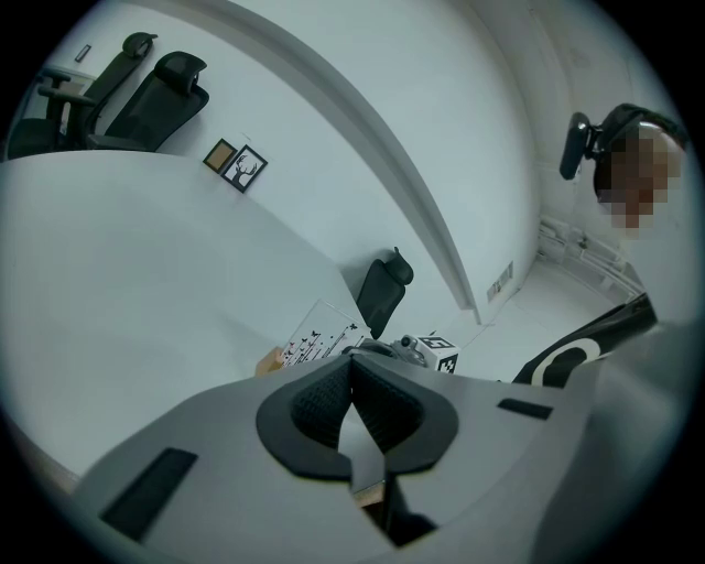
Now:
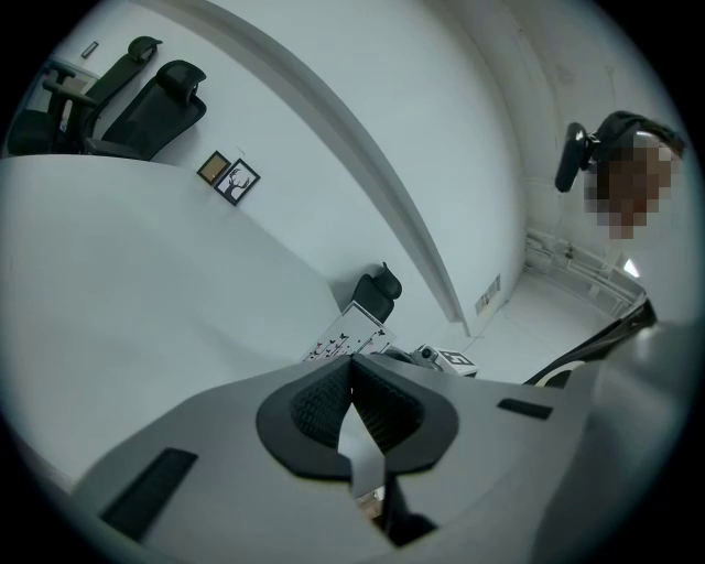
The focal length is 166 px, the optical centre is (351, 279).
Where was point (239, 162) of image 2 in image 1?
[245, 148]
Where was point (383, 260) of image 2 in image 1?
[395, 245]
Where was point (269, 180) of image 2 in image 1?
[277, 165]
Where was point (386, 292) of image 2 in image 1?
[397, 277]
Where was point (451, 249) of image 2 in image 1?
[464, 234]
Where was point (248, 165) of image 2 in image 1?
[255, 151]
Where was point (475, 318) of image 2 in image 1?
[486, 306]
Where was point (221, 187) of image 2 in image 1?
[229, 175]
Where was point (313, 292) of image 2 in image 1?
[325, 277]
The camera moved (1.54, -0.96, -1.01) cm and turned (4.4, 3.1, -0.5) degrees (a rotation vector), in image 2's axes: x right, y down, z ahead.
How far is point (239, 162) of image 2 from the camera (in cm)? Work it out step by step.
Same point in image 1: (245, 148)
Lens distortion: too large to triangulate
Depth ≈ 62.8 cm
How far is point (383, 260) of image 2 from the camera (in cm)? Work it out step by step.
Same point in image 1: (395, 245)
Lens distortion: small
With the camera's turn undone = (395, 245) rotated by (-4.4, -3.1, 0.5) degrees = (385, 259)
Disparity in x = 385 - 383 = 2 px, too small to triangulate
Depth ≈ 115.3 cm
